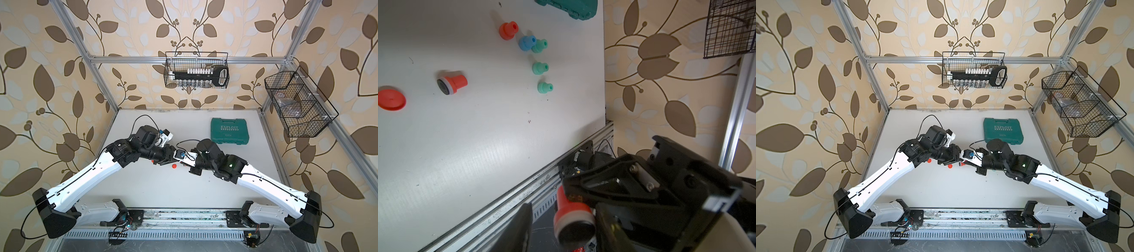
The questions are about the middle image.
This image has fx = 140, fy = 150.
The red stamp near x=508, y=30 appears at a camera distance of 27.1 centimetres.
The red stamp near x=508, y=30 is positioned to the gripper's left.
